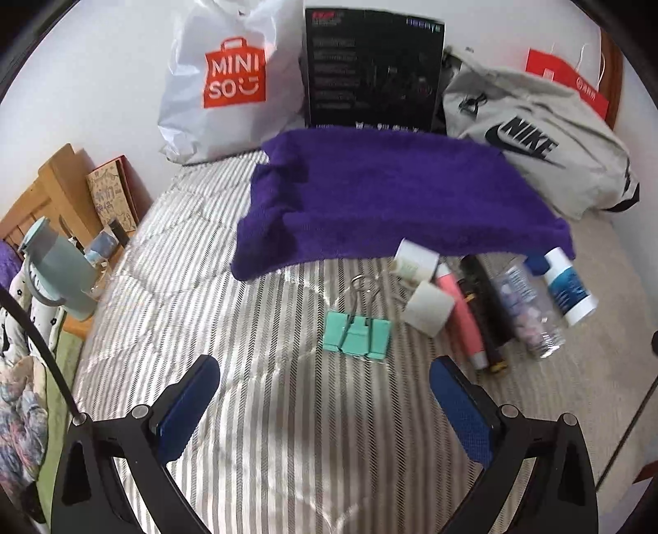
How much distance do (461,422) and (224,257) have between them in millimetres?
215

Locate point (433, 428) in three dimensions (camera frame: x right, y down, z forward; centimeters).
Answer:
(6.7, 8.8, 12.7)

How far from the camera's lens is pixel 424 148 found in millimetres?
307

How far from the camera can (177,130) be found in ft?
0.919

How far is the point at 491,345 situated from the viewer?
0.466ft

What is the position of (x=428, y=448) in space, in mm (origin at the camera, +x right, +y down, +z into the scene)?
(62, 99, 120)

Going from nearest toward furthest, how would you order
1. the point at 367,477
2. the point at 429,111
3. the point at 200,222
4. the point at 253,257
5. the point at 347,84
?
the point at 367,477
the point at 253,257
the point at 200,222
the point at 347,84
the point at 429,111

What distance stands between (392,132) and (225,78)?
0.239 m

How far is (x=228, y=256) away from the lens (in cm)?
21.6

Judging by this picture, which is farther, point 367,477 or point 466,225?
point 466,225

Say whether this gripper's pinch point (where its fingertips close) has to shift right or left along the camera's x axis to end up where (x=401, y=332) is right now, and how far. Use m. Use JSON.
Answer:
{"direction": "right", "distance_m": 0.053}

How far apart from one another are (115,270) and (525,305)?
1.318ft

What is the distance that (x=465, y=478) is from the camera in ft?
0.340

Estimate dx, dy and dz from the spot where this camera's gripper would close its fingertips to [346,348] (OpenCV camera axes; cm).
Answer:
(1.4, 0.6, 2.8)

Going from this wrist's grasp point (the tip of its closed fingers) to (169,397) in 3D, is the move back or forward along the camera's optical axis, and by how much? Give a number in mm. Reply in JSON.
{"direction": "back", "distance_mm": 61}

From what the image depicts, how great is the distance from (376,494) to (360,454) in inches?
1.12

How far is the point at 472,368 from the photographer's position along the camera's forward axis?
0.485 feet

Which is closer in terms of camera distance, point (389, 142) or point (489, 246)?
point (489, 246)

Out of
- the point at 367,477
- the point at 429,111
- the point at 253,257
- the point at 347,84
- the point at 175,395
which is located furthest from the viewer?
the point at 429,111

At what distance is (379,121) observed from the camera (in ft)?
1.127

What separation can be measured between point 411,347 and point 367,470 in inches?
3.40

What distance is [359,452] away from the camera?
123 mm

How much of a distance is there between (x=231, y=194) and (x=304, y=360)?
219mm

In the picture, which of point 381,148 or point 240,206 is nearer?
point 240,206

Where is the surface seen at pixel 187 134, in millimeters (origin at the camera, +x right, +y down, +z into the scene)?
(-205, -223, 284)

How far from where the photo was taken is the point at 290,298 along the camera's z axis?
18.9 cm

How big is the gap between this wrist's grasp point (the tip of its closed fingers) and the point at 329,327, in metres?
0.033
